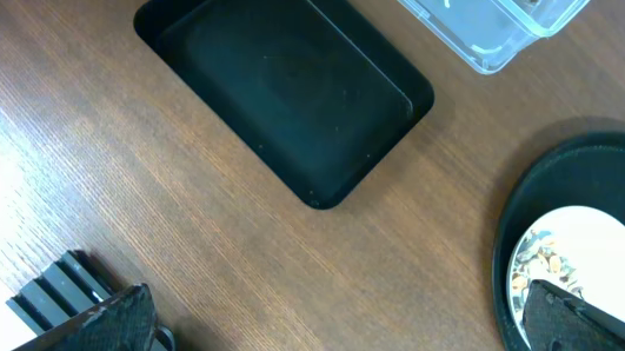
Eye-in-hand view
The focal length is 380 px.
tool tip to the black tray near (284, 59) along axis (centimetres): 36.0
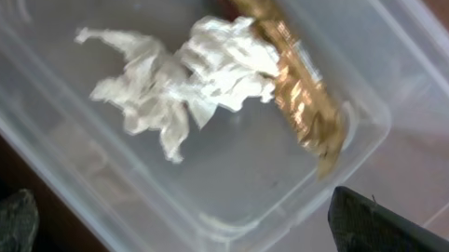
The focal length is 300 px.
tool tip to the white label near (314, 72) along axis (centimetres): 13.6
